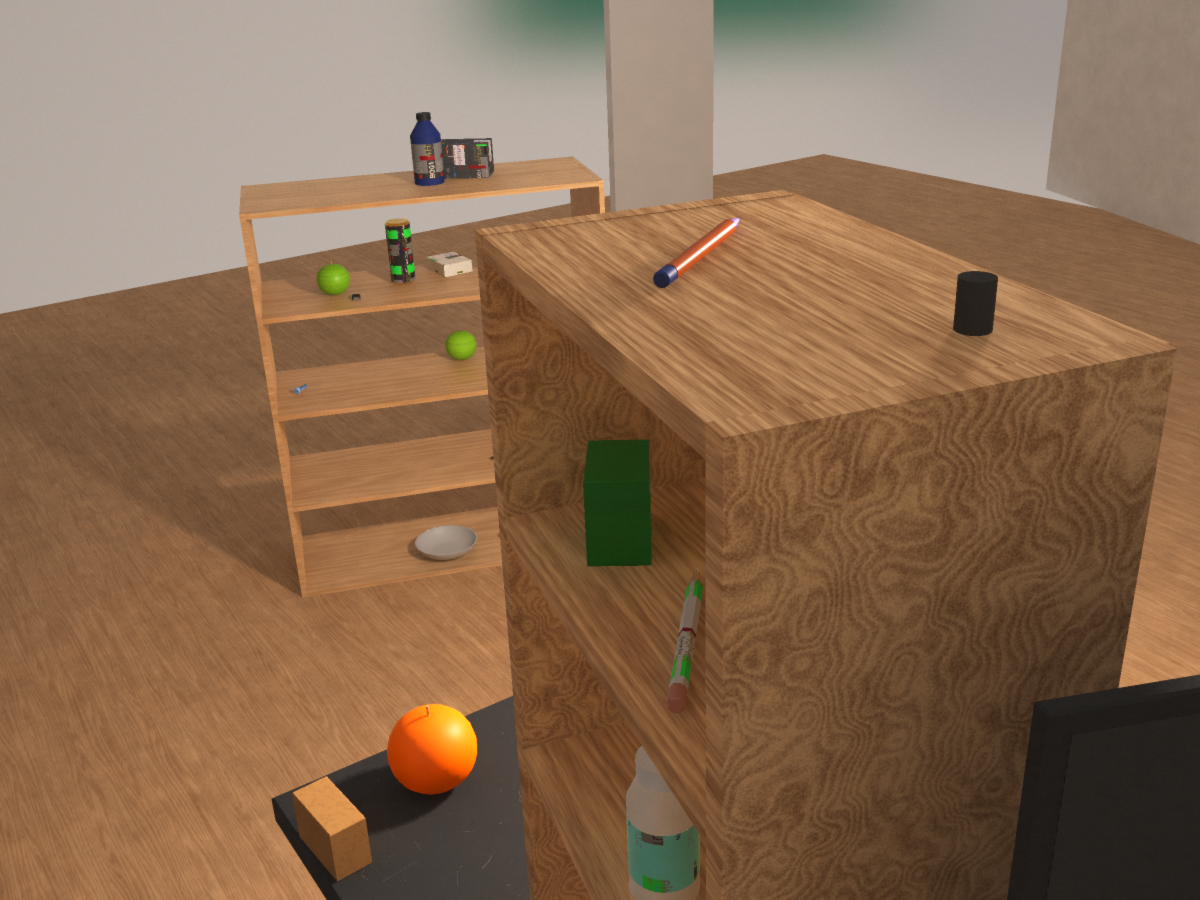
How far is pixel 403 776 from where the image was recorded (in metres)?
1.08

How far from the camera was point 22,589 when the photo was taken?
2.77 m

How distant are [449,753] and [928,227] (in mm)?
4754

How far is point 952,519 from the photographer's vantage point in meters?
0.48

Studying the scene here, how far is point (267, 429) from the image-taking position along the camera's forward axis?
357.1 cm

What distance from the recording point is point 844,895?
1.785 ft

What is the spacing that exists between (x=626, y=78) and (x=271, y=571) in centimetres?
201.8

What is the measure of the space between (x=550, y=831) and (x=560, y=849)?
21 mm

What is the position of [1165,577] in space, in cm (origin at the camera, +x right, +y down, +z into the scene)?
(123.5, 27.8, 263.4)

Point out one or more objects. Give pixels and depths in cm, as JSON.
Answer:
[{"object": "pen", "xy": [694, 253], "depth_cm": 61.8}, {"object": "block", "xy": [617, 503], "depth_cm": 69.4}]

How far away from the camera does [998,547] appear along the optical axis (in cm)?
49.5

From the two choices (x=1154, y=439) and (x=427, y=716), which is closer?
(x=1154, y=439)

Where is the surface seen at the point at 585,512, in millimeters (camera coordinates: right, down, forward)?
(-8, 36, 697)

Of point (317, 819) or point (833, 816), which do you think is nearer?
point (833, 816)

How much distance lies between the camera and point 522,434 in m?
0.75

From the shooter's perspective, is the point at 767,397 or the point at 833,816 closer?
the point at 767,397

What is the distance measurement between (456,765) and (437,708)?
0.06 metres

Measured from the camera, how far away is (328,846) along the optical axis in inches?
39.40
